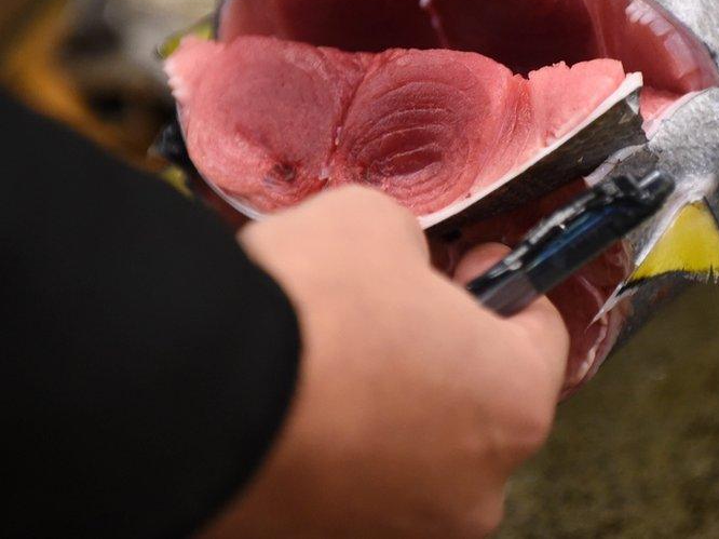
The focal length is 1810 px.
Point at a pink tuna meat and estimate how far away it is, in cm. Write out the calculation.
Position in the image: (370, 117)
Edge pixels: (182, 120), (616, 88)
Span in pixels = sqrt((616 - 182)^2 + (120 - 88)^2) = 435 px
True span: about 18.1 cm
Distance from the camera = focal length * true span / span in pixels = 1810 * 18.1 / 435 = 75.3 cm
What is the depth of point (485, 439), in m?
0.633
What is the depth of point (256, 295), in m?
0.582
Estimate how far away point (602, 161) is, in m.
0.733
